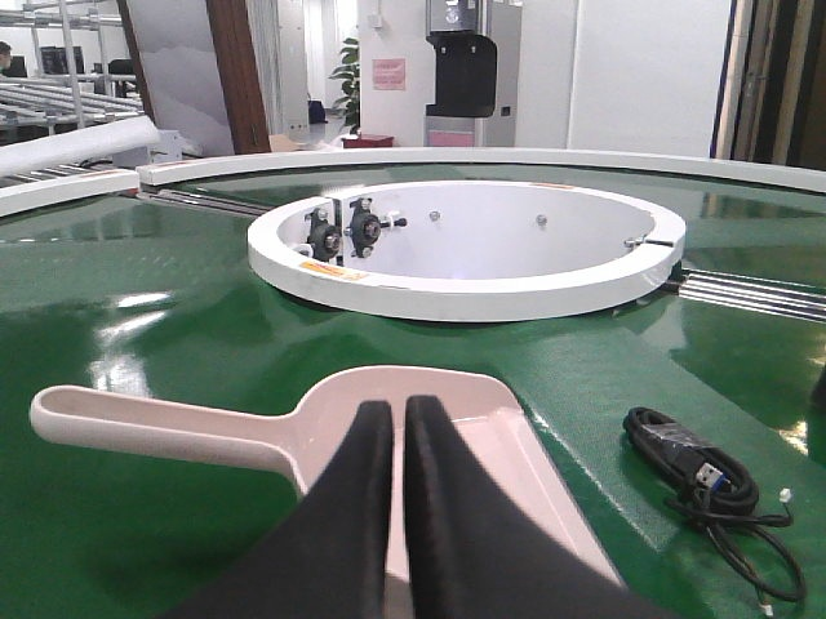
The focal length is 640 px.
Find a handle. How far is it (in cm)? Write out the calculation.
Position in the image: (70, 415)
Edges: (32, 406), (288, 447)
Span in the image = √((288 − 32)² + (447 − 406)²) = 259 px
Real span ≈ 12.2 cm
Distance = focal length × real span ÷ span in the image = 640 × 12.2 ÷ 259 = 30.1 cm
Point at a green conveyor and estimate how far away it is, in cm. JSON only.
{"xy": [130, 295], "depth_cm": 73.0}
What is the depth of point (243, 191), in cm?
136.1
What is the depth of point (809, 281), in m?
0.77
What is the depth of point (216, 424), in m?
0.33
